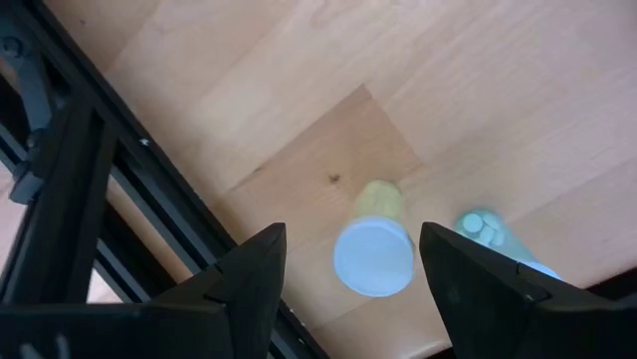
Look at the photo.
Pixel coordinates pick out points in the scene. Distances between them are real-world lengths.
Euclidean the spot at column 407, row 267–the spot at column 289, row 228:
0.090 meters
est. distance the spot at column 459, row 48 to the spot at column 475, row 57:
0.008 meters
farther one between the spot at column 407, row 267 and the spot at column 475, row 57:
The spot at column 475, row 57
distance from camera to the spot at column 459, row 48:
0.138 meters
